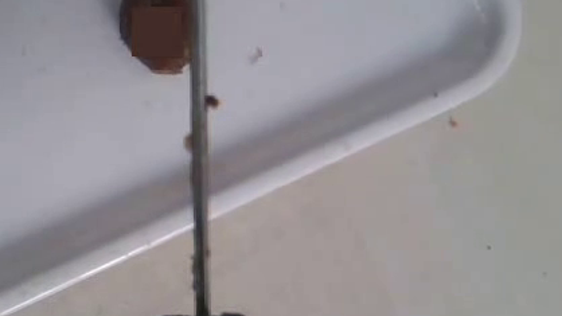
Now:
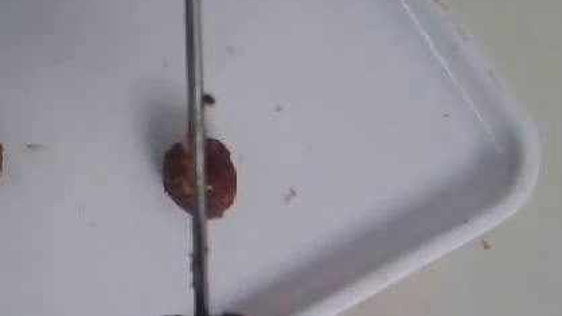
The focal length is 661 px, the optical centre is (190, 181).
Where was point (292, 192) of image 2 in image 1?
[259, 53]
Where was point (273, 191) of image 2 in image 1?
[239, 48]
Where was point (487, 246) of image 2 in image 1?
[453, 123]
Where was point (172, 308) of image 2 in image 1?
[122, 164]
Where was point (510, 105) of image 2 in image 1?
out of view
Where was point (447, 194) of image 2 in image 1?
[421, 65]
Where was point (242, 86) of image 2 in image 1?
out of view
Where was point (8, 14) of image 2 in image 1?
out of view
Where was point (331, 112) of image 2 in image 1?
out of view
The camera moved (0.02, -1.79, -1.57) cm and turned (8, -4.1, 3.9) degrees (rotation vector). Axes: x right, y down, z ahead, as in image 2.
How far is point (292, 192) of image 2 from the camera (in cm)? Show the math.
Match in image 1: (259, 53)
Lens distortion: small
Corrected for the turn = (259, 53) rotated by (-8, 4.1, -3.9) degrees = (300, 140)
Parallax in y = 140 - 192 = -52 px
Pixels from centre = 140 - 181 = -41 px
Depth = (focal length * move down - pixels from centre * move ahead) / parallax = (661 * (-1.79) - (-41) * (-1.57)) / (-52) = (-1183.19 - 64.37) / (-52) = -1247.56 / (-52) = 24.0 cm
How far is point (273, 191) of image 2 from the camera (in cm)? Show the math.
Match in image 1: (239, 48)
Lens distortion: small
Corrected for the turn = (239, 48) rotated by (-8, 4.1, -3.9) degrees = (280, 137)
Parallax in y = 137 - 191 = -54 px
Pixels from centre = 137 - 181 = -44 px
Depth = (focal length * move down - pixels from centre * move ahead) / parallax = (661 * (-1.79) - (-44) * (-1.57)) / (-54) = (-1183.19 - 69.08) / (-54) = -1252.27 / (-54) = 23.2 cm
